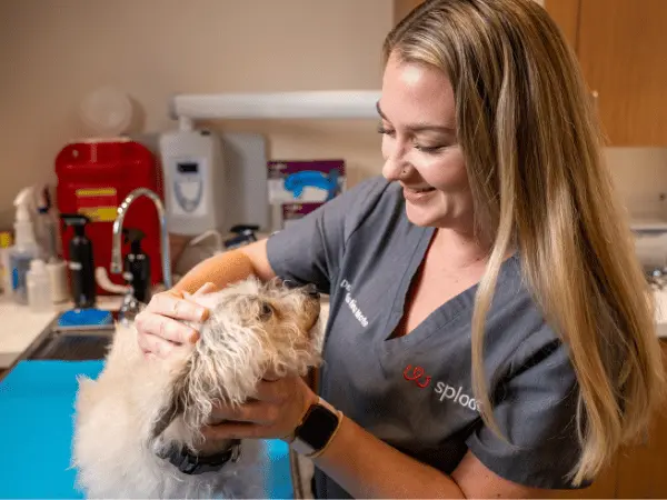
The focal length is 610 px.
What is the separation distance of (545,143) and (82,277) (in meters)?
1.64

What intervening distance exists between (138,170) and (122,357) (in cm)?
121

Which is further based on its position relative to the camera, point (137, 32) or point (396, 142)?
point (137, 32)

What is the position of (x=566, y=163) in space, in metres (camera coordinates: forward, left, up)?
(0.90, -0.34, 0.13)

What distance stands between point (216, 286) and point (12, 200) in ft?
4.80

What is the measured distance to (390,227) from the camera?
1192mm

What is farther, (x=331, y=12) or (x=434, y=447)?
(x=331, y=12)

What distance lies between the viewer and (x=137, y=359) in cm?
96

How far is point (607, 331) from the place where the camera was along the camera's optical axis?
0.92 meters

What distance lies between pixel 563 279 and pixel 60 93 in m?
1.93

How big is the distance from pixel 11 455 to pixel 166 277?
2.83 ft

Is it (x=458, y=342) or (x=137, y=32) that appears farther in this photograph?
(x=137, y=32)

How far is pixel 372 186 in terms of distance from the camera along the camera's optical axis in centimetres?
125

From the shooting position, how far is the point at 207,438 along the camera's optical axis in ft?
2.94

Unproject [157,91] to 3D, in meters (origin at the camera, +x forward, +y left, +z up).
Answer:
(2.19, 0.63, 0.57)

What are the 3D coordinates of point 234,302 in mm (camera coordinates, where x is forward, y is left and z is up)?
(937, 153, -81)

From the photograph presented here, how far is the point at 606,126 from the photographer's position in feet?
6.28

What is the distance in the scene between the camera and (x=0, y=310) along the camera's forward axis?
202 centimetres

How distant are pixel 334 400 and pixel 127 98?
1.49 meters

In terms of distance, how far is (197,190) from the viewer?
212cm

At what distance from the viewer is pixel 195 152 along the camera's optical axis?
6.87 ft
